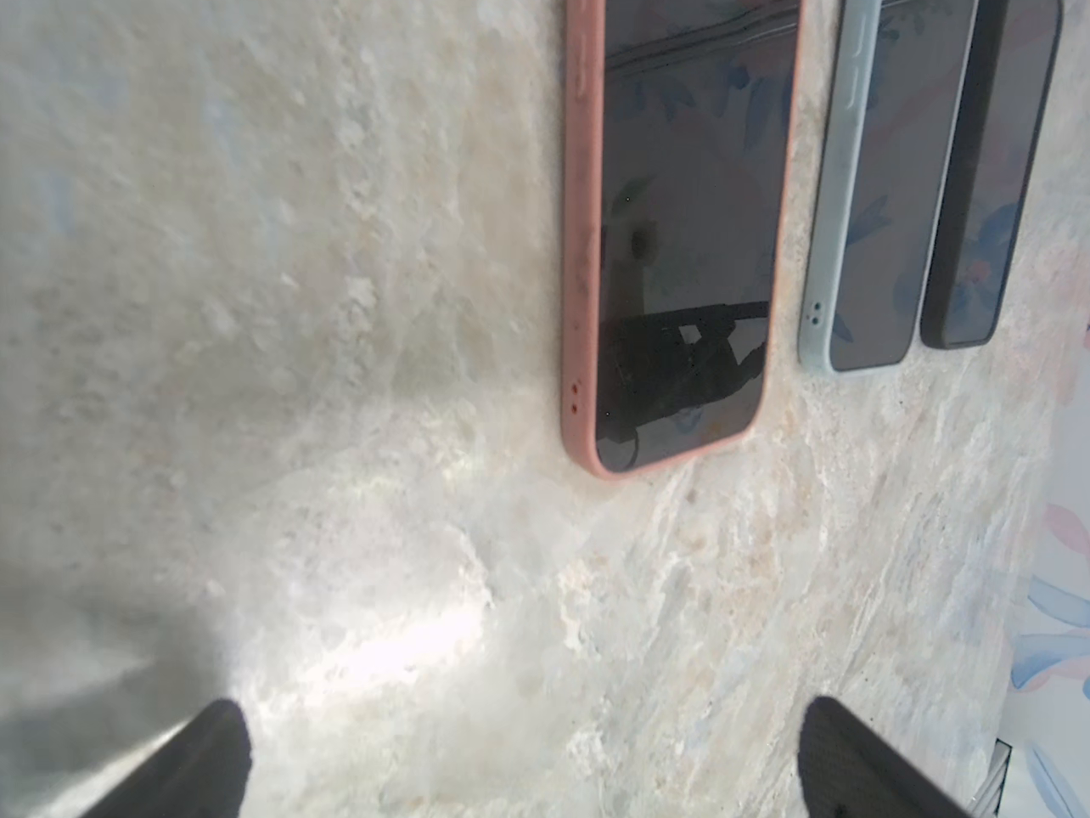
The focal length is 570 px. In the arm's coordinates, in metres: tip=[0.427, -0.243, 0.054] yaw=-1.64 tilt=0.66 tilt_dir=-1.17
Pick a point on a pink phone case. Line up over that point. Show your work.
Pink phone case: at (575, 336)
Spot straight below the gripper: (416, 621)
Offset right in the picture ≈ 0.038 m
Offset up in the picture ≈ 0.057 m
Picture right, in the arm's axes = (cos(yaw), sin(yaw)) = (cos(-1.64), sin(-1.64)) = (-0.069, -0.998)
Picture up, in the arm's axes = (-sin(yaw), cos(yaw)) = (0.998, -0.069)
Move = offset right × picture right + offset up × picture up = 0.038 × (-0.069, -0.998) + 0.057 × (0.998, -0.069) = (0.054, -0.042) m
Goal = tip + move = (0.427, -0.243) + (0.054, -0.042) = (0.481, -0.285) m
Distance to move = √(0.054² + (-0.042)²) = 0.068 m
Lined up already (within 0.02 m)? 0.068 ≥ 0.02, so no
